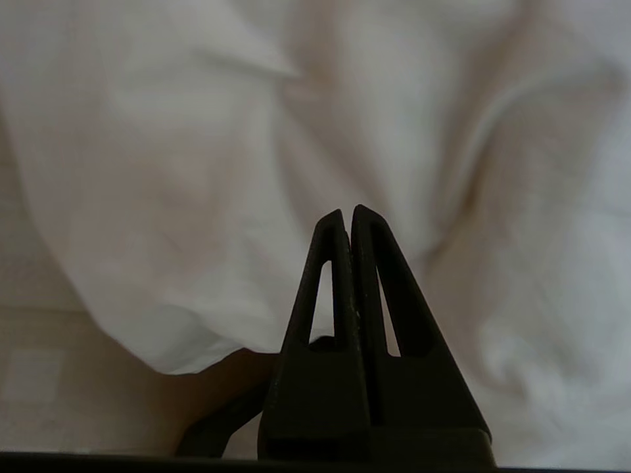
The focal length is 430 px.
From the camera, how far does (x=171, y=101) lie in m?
0.136

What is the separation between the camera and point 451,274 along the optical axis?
0.465 feet

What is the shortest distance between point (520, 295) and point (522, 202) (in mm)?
29

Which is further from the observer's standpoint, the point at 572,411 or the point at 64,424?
the point at 64,424

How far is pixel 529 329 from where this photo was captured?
131mm

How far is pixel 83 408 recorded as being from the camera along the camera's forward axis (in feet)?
2.020

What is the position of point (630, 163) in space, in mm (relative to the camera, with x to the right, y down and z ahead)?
(82, -19, 111)

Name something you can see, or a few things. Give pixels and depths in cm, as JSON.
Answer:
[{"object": "duvet folds", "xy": [480, 163], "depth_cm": 12.6}]

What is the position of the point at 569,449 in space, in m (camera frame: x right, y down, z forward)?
(0.088, 0.074, 0.147)

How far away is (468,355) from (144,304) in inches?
4.74

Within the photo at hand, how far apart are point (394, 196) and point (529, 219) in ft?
0.128

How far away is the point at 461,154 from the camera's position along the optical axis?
0.415 ft

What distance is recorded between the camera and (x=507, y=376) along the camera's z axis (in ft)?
0.452

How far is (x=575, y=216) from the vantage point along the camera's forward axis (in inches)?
4.59

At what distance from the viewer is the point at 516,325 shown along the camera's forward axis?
13.2 cm

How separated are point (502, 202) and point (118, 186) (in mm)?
128

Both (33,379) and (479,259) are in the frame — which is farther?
(33,379)
